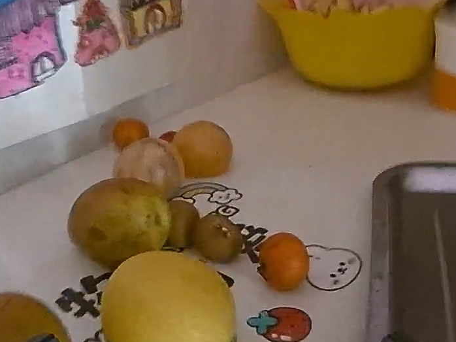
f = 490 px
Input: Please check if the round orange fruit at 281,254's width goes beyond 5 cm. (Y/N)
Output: N
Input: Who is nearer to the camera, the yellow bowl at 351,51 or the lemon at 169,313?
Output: The lemon
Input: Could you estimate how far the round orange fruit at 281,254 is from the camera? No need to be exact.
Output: 25 cm
